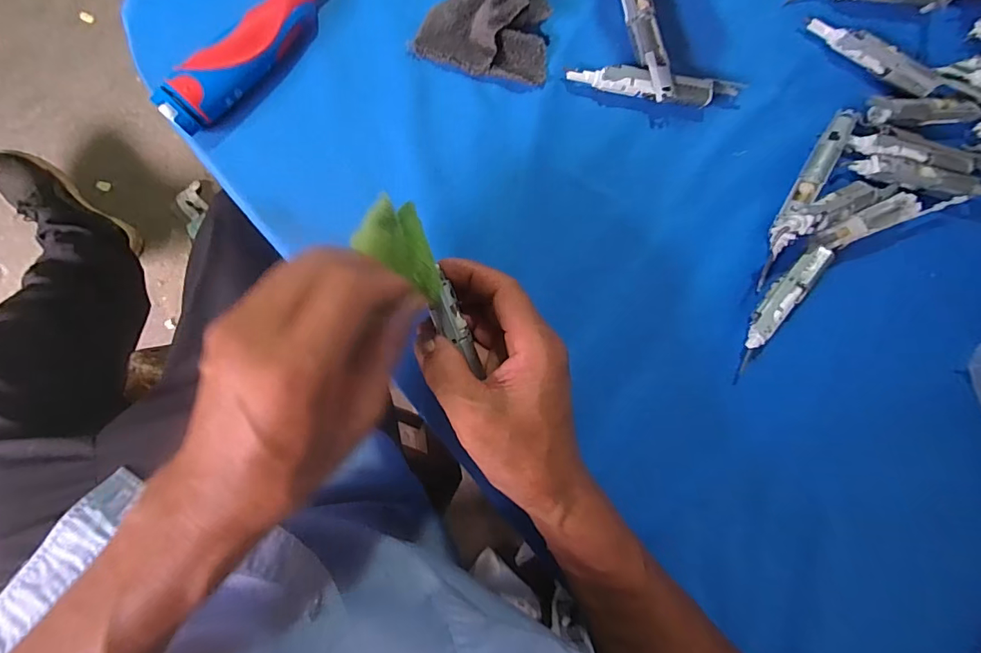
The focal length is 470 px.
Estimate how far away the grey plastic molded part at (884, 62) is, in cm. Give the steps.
Edge pixels: (813, 18), (933, 93)
Physical size ≈ 10.9 cm
Size in pixels = √((933 − 813)² + (93 − 18)²) = 142 px
Distance from the camera = focal length × physical size / size in pixels = 470 × 10.9 / 142 = 36.1 cm
